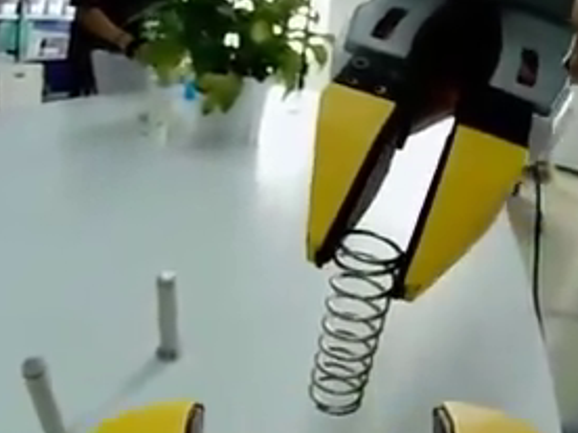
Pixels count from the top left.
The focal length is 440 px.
Is the distance from the camera to pixel <300, 120> smaller than the distance from the camera to pixel <535, 128>? Reply YES or NO.
=> NO.
how much behind pixel <15, 423> is pixel <156, 352>
Tell me briefly.
=> That's about 3.1 inches.
Is it the case that pixel <143, 162> lies farther from the camera than pixel <262, 306>? Reply YES or NO.
=> YES.
What is the depth value of pixel <281, 222>? Tell me briefly.
=> 19.2 inches, roughly.
